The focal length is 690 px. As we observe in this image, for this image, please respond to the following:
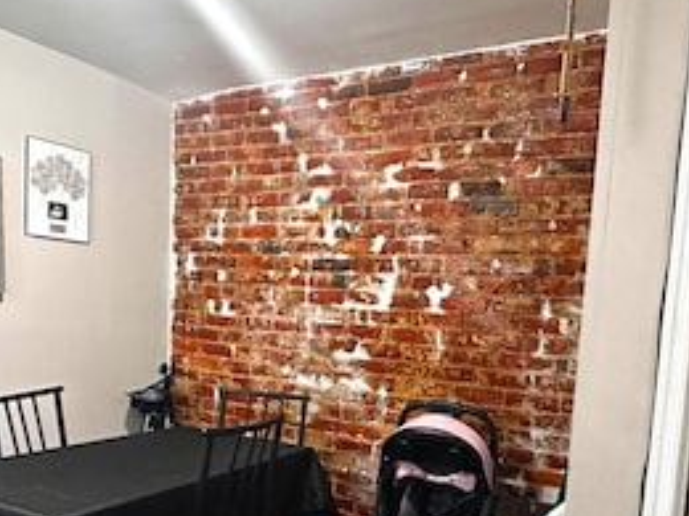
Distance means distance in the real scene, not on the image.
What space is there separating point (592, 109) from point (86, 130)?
2262 millimetres

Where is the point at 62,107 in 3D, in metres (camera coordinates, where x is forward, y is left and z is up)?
(3.35, 1.27, 0.64)

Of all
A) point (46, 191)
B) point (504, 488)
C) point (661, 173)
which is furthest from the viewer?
point (46, 191)

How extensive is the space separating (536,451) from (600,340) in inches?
51.1

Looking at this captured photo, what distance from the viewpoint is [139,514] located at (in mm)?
1925

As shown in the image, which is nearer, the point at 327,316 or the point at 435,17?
the point at 435,17

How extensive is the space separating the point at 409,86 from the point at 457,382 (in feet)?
4.24

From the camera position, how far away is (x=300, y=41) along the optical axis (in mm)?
3012

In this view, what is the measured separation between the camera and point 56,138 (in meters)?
3.31

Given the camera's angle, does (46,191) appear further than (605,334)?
Yes

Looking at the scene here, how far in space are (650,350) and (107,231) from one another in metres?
2.75

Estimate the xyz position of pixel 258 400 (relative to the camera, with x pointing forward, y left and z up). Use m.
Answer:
(3.37, 0.42, -0.73)

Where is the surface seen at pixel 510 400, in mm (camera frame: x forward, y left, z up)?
(2774, -685, -603)

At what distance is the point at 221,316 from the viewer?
363cm

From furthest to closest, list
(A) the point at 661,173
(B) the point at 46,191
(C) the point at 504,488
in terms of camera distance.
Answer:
(B) the point at 46,191 > (C) the point at 504,488 > (A) the point at 661,173

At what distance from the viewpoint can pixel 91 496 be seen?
76.5 inches

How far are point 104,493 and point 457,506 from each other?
1.19m

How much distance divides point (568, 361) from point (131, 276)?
2205mm

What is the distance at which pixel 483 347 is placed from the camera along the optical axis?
285cm

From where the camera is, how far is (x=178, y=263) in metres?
3.83

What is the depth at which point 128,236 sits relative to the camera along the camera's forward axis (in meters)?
3.61

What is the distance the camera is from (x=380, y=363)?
309cm

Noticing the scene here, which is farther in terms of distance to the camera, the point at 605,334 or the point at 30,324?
the point at 30,324
